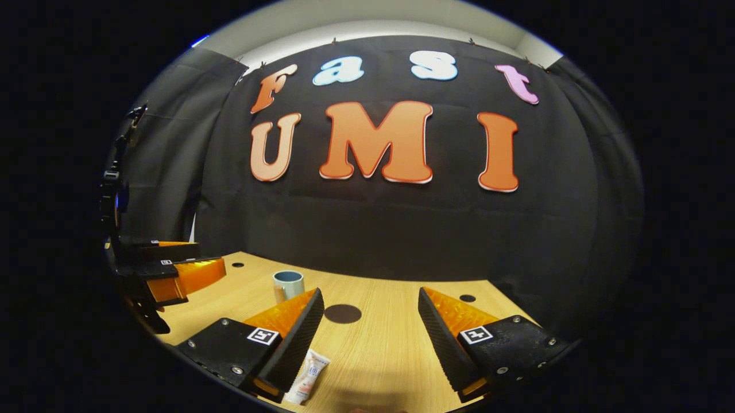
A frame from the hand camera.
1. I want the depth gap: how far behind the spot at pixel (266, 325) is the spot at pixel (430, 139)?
41.4 cm
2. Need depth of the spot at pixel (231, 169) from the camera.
68.3 cm
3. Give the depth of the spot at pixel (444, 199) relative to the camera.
51.3 cm
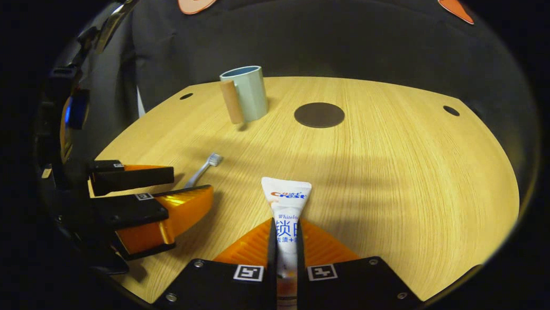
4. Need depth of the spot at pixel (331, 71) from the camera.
43.3 cm
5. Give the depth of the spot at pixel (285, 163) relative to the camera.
22.0 cm
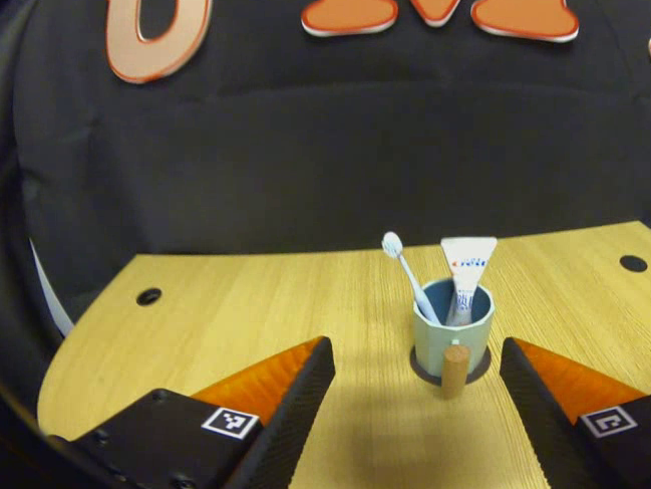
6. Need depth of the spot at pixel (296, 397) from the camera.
9.4 cm
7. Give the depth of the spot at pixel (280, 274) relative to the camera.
49.8 cm
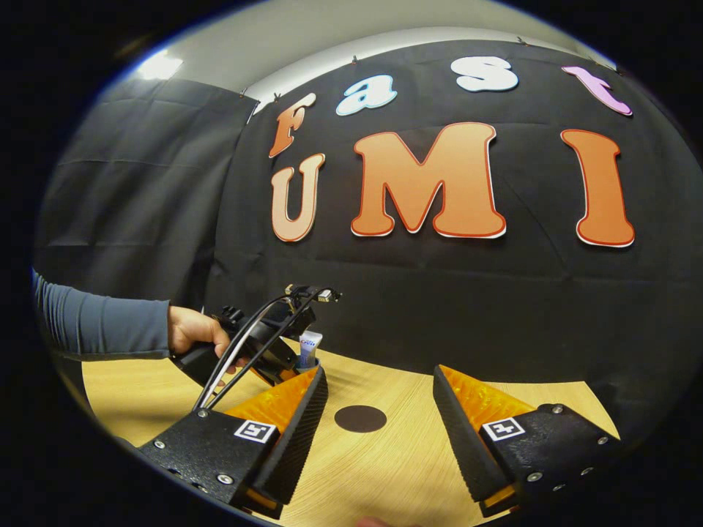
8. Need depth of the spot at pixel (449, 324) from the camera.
44.9 cm
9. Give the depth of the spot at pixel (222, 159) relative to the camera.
89.6 cm
